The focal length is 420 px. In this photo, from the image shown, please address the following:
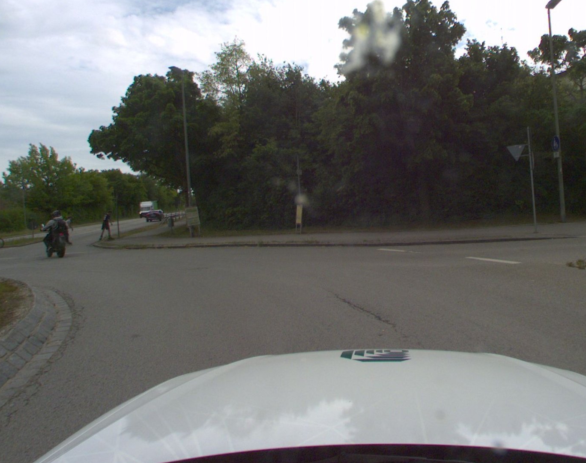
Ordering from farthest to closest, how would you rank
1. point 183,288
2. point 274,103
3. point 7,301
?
1. point 274,103
2. point 183,288
3. point 7,301

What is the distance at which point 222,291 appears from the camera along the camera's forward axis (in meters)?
7.49

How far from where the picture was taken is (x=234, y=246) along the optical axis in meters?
16.3

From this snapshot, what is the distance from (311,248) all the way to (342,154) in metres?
7.86

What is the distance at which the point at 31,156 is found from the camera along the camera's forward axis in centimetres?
6250

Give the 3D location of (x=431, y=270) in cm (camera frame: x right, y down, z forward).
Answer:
(266, 75, 767)

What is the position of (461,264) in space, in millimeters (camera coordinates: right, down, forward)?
(3508, 687, 8210)

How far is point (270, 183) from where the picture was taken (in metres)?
20.5

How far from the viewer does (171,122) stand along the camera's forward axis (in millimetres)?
22275

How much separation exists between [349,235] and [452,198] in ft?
16.5

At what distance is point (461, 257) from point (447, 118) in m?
7.96

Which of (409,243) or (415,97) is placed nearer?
(409,243)

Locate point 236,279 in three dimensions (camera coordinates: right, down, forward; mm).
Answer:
(-1005, 899, 8510)

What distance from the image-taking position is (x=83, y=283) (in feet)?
31.9

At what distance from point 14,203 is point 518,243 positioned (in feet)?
223

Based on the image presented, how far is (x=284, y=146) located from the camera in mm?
22724

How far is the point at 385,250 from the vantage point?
11.4 metres

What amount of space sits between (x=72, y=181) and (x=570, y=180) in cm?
6523

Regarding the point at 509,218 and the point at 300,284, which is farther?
the point at 509,218

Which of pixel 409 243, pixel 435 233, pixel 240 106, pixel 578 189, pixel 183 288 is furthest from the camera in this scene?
pixel 240 106

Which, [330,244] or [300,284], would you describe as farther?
[330,244]

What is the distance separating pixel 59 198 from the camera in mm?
64387

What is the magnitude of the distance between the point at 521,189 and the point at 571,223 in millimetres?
3416
